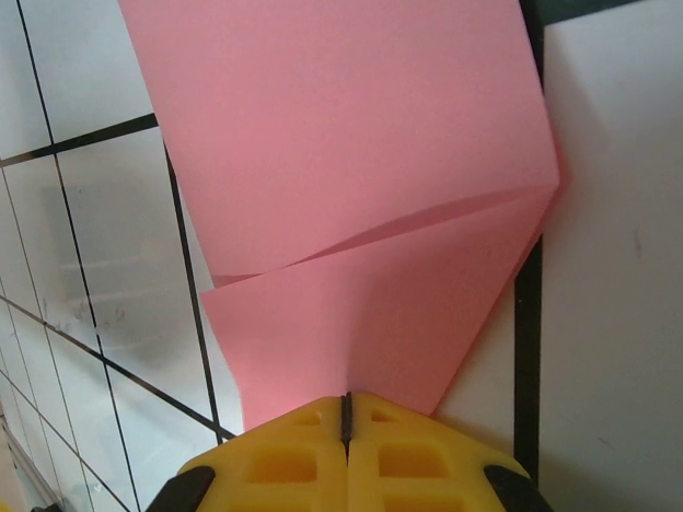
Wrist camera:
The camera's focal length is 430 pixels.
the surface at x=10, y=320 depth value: 35 cm
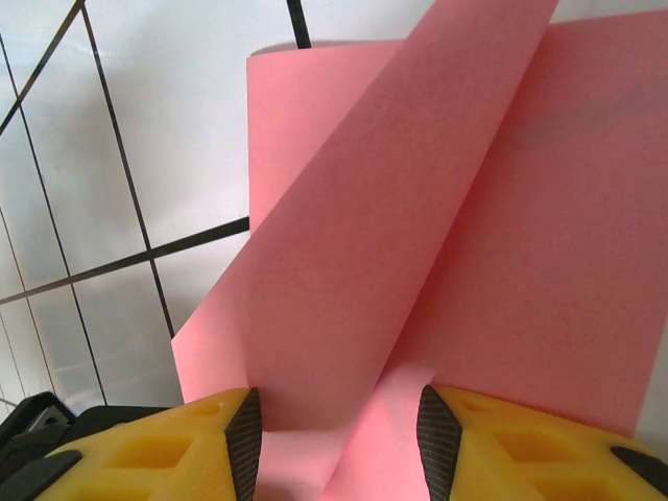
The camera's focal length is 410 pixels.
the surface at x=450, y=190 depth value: 7 cm
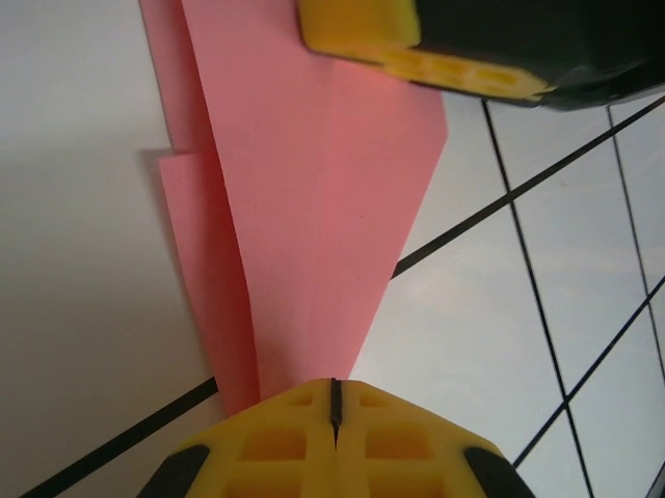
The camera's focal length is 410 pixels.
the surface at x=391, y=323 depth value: 13 cm
